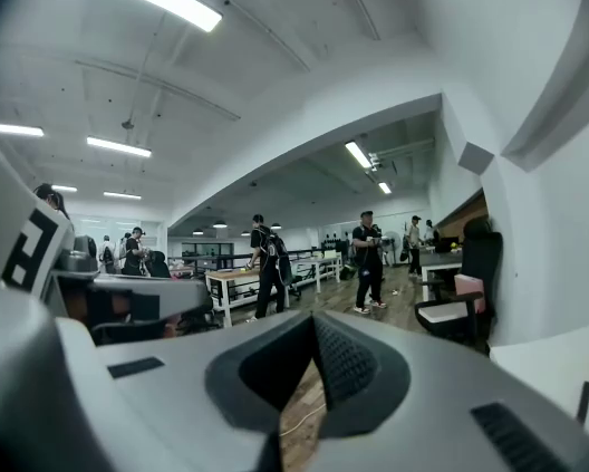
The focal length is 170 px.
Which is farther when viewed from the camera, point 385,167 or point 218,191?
point 385,167

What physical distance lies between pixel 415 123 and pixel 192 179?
16.990 feet

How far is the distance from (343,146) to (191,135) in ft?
11.23

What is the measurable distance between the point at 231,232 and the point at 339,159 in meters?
3.85

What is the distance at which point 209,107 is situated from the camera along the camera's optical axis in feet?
7.43

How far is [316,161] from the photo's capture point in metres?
3.93

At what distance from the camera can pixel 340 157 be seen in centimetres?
375.3

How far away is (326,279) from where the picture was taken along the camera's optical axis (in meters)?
5.12

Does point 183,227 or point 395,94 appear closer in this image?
point 395,94

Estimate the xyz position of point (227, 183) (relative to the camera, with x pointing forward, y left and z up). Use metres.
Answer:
(2.653, 1.136, 0.860)

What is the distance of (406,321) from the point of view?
1708 mm

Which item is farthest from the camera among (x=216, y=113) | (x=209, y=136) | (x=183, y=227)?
(x=183, y=227)

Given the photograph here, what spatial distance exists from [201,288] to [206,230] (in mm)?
5776

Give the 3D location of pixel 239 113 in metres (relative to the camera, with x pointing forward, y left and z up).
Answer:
(2.599, 1.060, 2.223)

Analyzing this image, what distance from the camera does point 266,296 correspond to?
2.40 meters

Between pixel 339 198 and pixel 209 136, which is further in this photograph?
pixel 339 198

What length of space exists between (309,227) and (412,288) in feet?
11.22

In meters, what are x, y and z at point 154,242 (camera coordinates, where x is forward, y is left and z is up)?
(5.582, 5.397, -0.318)

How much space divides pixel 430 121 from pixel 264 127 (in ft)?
9.44

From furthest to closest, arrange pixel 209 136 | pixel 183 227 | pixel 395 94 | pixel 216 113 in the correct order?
pixel 183 227 > pixel 209 136 > pixel 216 113 > pixel 395 94

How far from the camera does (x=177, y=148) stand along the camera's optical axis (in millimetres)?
3517

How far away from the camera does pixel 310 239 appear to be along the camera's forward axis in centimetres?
508.7

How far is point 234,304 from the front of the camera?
3.08 meters
